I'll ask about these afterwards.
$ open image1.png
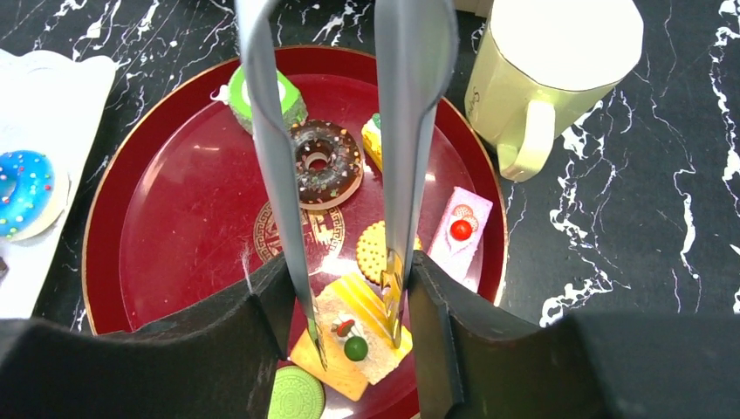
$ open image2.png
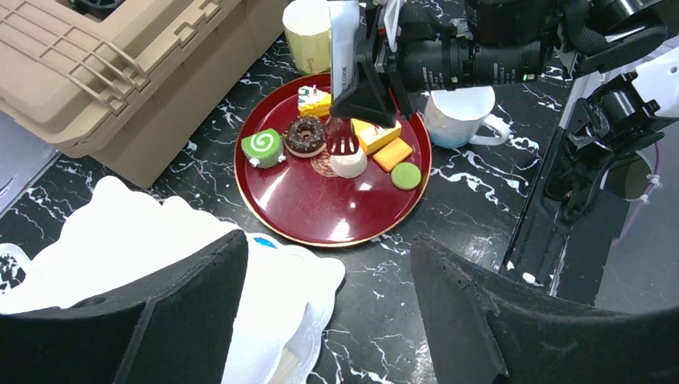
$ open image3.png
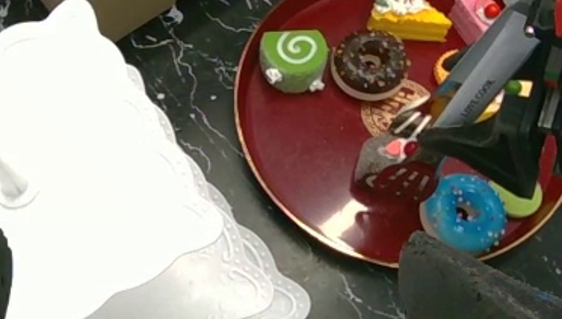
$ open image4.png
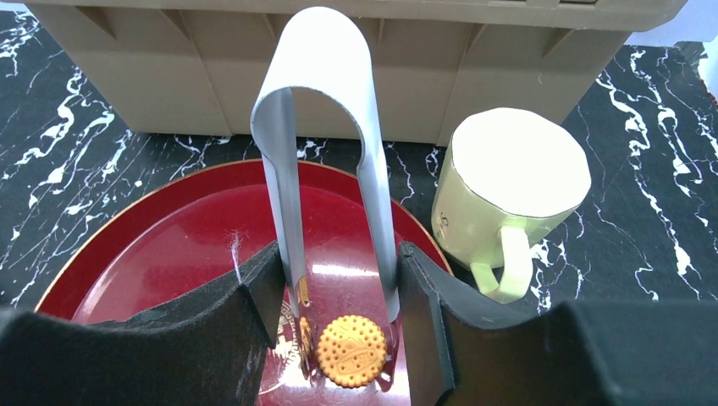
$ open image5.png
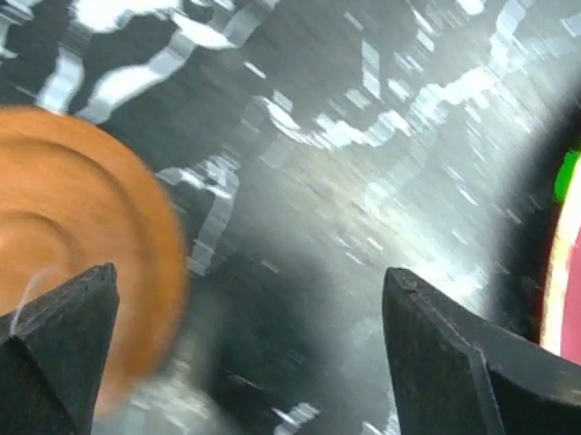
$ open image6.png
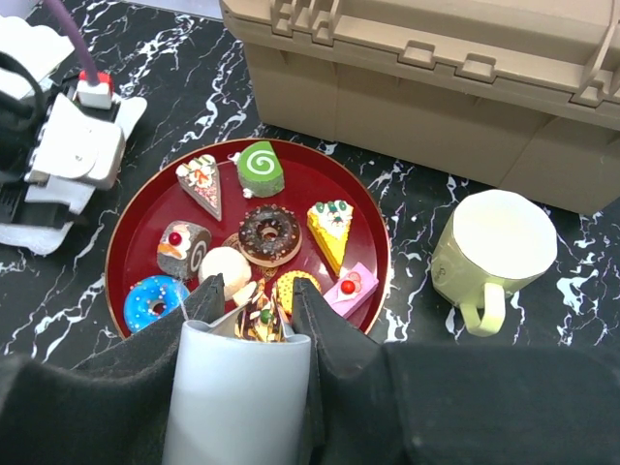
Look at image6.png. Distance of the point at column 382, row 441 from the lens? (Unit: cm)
4.2

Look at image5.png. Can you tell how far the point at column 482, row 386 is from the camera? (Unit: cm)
8.1

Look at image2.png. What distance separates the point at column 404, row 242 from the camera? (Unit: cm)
50.0

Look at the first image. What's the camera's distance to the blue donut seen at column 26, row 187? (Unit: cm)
26.6

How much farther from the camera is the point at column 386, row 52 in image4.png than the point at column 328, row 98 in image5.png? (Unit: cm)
5.3

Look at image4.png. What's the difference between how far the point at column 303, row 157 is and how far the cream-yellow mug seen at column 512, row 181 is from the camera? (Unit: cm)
14.6

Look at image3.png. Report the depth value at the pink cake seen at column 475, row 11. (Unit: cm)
61.6

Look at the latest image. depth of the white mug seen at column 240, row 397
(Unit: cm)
7.4

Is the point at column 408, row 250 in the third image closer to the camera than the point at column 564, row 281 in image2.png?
Yes

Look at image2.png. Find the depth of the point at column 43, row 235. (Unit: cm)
52.6

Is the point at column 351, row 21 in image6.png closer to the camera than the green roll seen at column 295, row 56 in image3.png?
Yes

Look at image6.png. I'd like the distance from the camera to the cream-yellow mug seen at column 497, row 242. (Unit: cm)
35.3

